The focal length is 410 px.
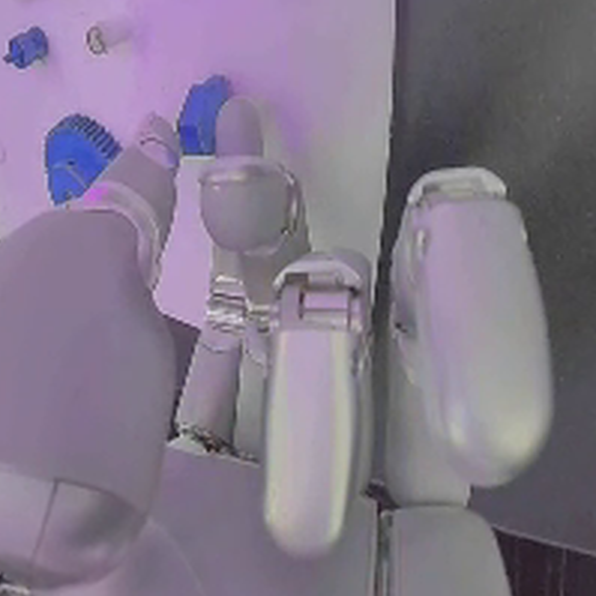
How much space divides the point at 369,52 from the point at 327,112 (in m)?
0.023

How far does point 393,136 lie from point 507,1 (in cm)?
5.1

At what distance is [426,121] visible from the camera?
130 mm

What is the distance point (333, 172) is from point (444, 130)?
4.0 centimetres

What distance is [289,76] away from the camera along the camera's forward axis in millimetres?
130

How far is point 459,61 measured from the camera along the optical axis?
11.6 cm

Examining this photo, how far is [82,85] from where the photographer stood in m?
0.160

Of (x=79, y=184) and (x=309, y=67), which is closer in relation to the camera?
(x=309, y=67)

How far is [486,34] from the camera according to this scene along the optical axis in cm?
10.9

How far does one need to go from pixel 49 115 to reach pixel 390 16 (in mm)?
177

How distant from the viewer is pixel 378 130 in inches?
5.19

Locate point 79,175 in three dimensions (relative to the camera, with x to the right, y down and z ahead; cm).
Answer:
(-10.3, -4.7, 17.1)

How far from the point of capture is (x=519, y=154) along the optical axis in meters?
0.126

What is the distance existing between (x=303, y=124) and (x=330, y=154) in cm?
1.3

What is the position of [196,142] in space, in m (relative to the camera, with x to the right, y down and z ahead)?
(-0.033, -0.042, 0.128)

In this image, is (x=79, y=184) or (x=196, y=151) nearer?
(x=196, y=151)

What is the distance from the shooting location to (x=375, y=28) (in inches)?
4.43

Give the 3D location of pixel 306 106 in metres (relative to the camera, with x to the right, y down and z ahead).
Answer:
(0.005, -0.052, 0.135)

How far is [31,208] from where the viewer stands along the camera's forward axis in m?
0.241

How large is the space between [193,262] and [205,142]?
8.1 cm
